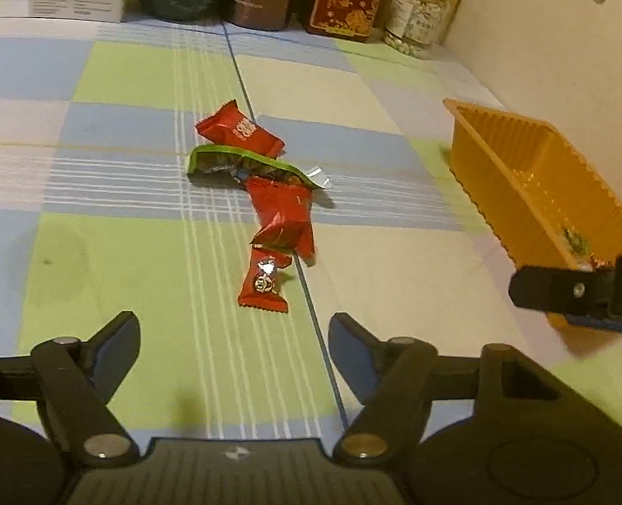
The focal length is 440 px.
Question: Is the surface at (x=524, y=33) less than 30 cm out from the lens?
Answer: No.

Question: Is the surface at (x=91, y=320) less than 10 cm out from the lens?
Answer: No.

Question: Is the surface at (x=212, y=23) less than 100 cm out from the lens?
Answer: Yes.

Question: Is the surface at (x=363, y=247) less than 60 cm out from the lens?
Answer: Yes.

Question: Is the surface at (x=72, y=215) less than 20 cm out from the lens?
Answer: No.

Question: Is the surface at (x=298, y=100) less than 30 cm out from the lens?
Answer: No.

